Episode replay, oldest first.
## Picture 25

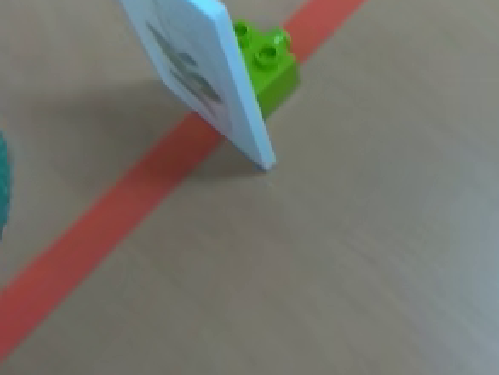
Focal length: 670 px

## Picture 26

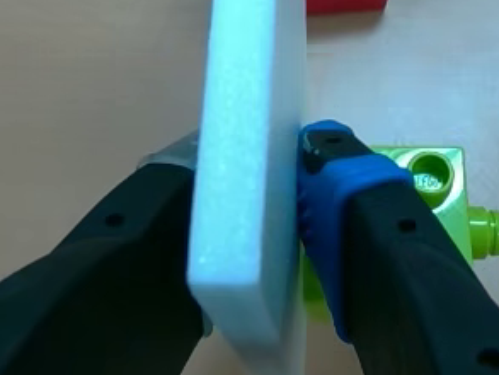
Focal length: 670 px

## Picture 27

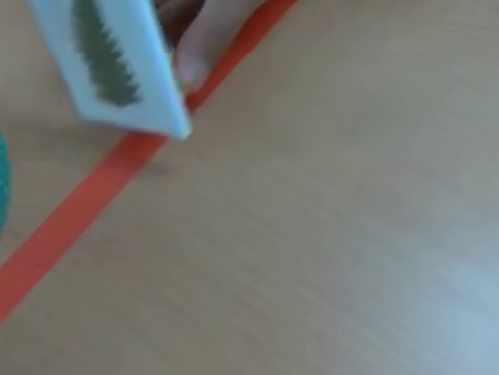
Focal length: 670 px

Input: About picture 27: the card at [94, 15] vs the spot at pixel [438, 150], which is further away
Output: The spot at pixel [438, 150]
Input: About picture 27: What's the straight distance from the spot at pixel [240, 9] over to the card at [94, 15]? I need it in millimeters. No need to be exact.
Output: 75 millimeters
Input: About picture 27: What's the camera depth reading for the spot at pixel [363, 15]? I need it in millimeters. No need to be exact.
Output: 388 millimeters
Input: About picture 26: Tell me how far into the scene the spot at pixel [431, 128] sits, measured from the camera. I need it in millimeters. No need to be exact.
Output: 181 millimeters
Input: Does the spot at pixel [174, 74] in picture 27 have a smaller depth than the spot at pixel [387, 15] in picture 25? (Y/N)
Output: N
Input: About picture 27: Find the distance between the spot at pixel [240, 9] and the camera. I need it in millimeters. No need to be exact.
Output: 332 millimeters
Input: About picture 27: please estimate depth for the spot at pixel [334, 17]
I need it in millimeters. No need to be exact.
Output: 388 millimeters
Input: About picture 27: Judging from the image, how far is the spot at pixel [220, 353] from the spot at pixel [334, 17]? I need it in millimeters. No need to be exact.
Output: 201 millimeters
